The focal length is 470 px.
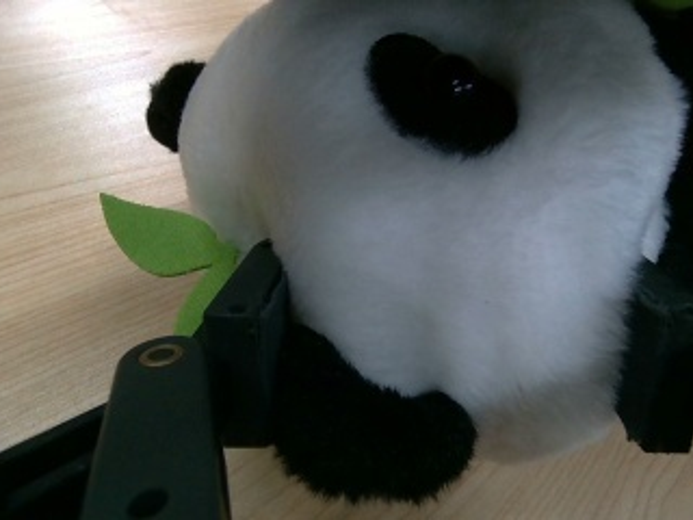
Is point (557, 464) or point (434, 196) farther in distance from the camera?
point (557, 464)

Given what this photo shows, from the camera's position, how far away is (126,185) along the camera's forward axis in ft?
0.595

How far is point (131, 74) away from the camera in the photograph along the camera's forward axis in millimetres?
220

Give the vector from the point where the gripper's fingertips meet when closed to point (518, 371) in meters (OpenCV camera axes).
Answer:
(0.005, 0.014, -0.043)

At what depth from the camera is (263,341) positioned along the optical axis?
0.072 m

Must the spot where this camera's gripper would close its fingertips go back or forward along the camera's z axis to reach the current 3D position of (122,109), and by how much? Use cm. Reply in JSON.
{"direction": "forward", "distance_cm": 9.5}

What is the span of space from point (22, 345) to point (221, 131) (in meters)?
0.100

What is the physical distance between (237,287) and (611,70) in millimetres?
67

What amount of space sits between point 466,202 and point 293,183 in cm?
2.6

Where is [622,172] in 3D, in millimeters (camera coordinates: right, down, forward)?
(39, -12, 63)

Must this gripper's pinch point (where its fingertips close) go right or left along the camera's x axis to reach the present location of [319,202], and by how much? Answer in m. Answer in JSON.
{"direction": "left", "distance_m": 0.024}

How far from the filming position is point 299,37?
71 mm

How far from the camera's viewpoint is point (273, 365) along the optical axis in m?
0.077

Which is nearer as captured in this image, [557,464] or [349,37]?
[349,37]

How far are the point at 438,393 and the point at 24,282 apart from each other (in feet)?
0.457

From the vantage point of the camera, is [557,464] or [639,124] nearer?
[639,124]

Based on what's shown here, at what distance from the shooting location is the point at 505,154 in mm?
63

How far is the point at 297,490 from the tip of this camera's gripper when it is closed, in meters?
0.069

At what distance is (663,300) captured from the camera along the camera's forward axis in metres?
0.062

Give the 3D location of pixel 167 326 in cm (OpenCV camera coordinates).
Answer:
(-5.4, 2.0, 15.0)

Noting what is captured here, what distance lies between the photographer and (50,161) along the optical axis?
183 mm

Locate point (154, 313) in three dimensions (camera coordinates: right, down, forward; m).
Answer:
(-0.059, 0.017, 0.152)

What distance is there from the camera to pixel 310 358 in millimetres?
77

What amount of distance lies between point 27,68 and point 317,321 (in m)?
0.208
